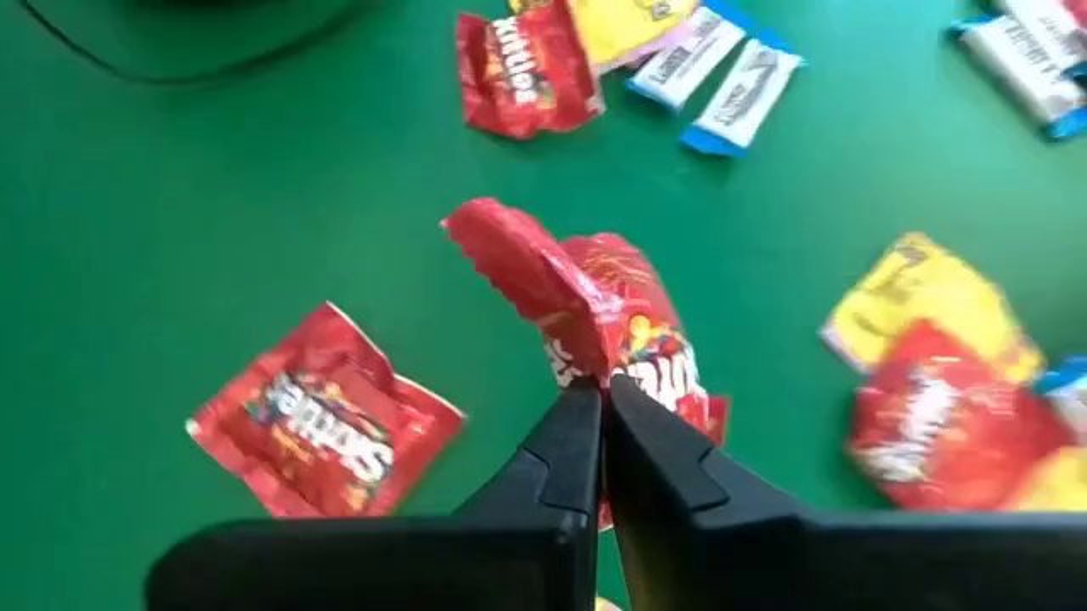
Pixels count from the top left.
Q: what's the real distance the red candy packet at pixel 323,426 to the yellow packet at pixel 923,285
Answer in a sentence.
A: It comes to 274 mm.
Q: Give your best guess for how wide the red candy packet at pixel 323,426 is. Answer in a sentence.
A: I'd put it at 83 mm.
